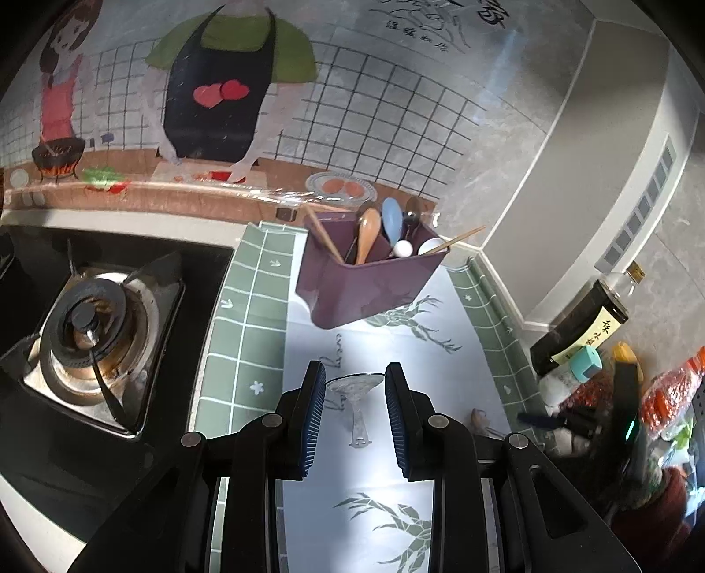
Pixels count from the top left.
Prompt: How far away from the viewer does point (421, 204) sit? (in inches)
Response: Close to 17.4 inches.

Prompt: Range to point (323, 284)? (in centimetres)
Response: Its depth is about 28.8 centimetres.

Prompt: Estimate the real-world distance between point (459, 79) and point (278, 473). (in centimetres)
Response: The distance is about 46.4 centimetres.

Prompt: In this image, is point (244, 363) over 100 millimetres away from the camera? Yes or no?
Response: Yes.

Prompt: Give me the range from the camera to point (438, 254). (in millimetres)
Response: The camera is 340 millimetres from point (438, 254).

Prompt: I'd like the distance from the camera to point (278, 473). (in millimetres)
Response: About 62 millimetres from the camera.

